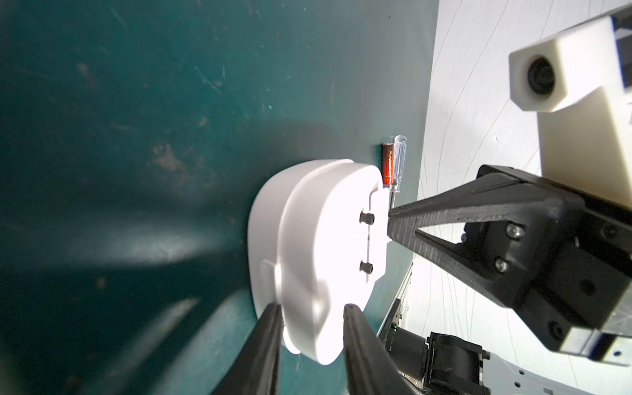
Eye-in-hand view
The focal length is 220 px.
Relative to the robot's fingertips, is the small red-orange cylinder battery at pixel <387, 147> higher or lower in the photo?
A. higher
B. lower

A

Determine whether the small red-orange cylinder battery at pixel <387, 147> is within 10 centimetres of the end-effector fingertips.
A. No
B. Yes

A

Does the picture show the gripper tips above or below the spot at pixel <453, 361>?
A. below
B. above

B

